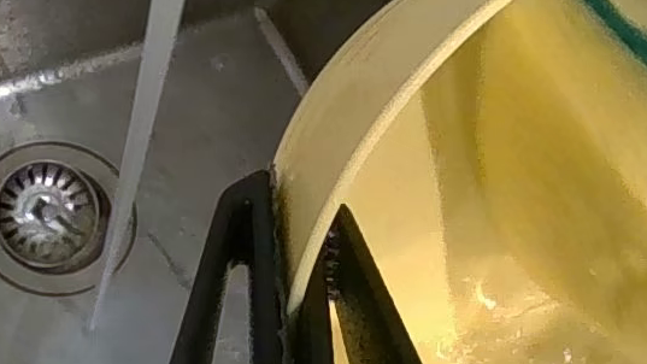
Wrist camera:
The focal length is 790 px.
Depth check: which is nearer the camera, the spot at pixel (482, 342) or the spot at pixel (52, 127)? The spot at pixel (482, 342)
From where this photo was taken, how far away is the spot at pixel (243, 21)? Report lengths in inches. ~25.8 inches
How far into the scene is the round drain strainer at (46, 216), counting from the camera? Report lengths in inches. ~21.3 inches
